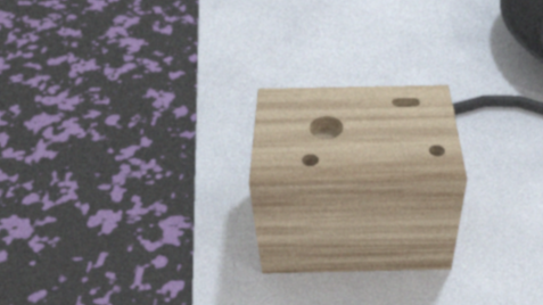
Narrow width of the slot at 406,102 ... 0.5 cm
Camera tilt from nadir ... 45 degrees
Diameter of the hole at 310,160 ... 0.6 cm
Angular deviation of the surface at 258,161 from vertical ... 90 degrees
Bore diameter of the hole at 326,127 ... 1.3 cm
